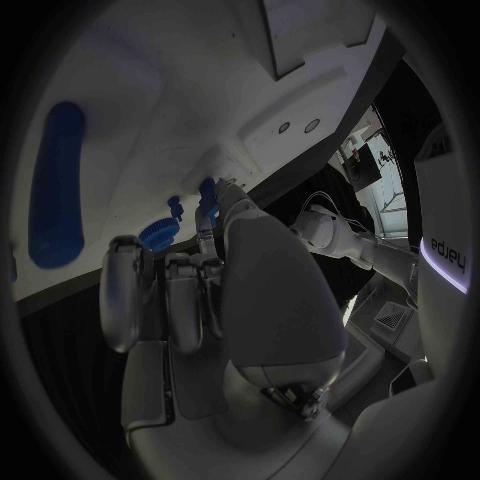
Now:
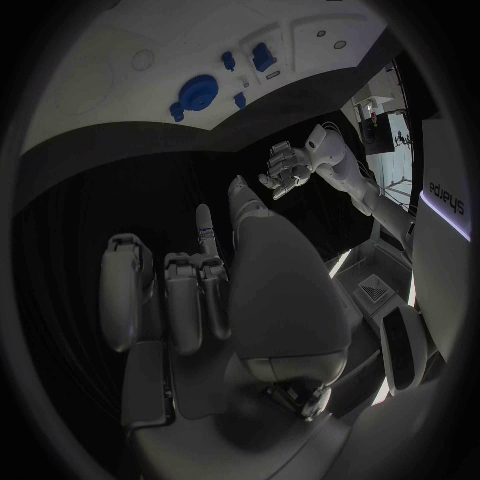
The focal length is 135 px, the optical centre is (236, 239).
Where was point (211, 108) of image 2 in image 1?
[181, 230]
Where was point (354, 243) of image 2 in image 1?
[361, 285]
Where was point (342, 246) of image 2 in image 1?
[349, 293]
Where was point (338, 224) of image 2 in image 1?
[341, 274]
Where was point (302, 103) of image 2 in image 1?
[282, 184]
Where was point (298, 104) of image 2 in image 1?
[278, 186]
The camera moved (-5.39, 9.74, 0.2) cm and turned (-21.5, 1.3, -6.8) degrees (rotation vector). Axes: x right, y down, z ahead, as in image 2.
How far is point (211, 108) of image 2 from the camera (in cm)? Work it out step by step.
Match in image 1: (181, 230)
Lens distortion: too large to triangulate
Depth by eye ≈ 22.2 cm
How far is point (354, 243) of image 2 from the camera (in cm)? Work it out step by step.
Match in image 1: (361, 285)
Lens distortion: too large to triangulate
Depth by eye ≈ 127.0 cm
